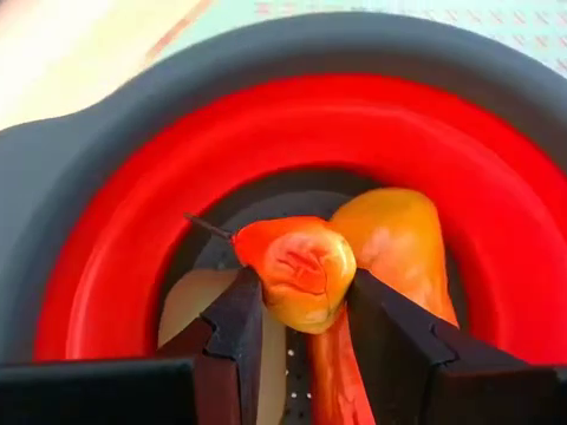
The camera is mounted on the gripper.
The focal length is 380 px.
camera range to point 497,208:
5.2 inches
point 243,243 / point 116,158 distance:
1.6 inches
point 93,37 → point 43,262 length:
11.6 inches
distance from camera to point 116,158:
3.8 inches
